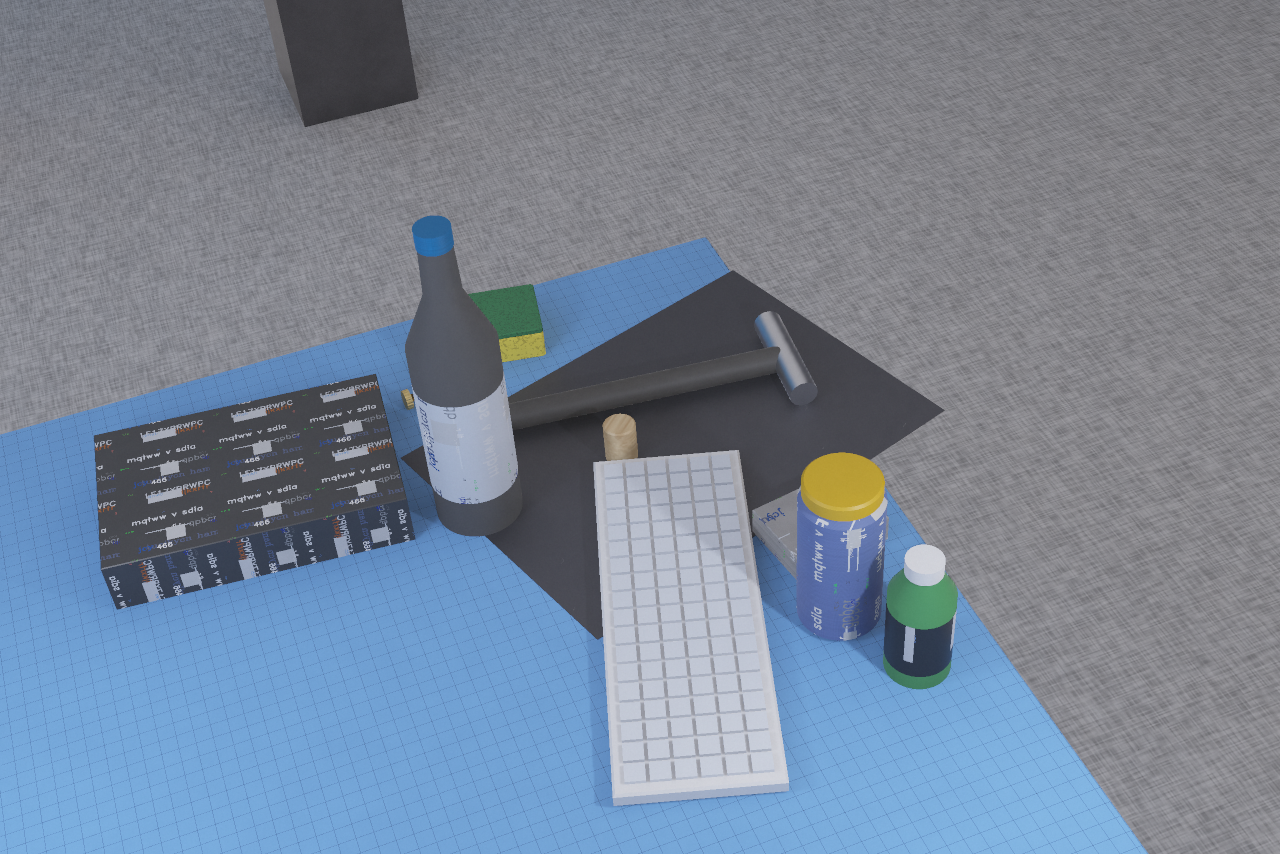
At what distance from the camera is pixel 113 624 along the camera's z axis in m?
1.421

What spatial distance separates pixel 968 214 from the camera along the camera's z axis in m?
2.962

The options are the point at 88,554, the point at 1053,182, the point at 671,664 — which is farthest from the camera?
the point at 1053,182

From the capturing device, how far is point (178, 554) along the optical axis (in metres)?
1.410

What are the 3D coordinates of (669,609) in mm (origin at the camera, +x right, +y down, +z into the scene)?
(24, 147, 1373)

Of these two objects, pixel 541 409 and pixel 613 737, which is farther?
pixel 541 409

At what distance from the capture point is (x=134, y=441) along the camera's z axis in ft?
4.958

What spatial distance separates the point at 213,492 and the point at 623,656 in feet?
1.284

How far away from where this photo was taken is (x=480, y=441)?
1399 millimetres

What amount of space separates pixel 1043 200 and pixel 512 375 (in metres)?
1.625

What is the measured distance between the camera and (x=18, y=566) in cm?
147.7

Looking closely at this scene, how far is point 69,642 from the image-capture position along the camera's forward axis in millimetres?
1409

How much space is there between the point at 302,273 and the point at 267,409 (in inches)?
57.54

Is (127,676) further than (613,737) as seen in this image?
Yes

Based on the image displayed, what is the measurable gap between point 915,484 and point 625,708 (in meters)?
1.258

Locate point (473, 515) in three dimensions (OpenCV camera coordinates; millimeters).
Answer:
(-142, 76, 1453)

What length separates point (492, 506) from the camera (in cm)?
145.1
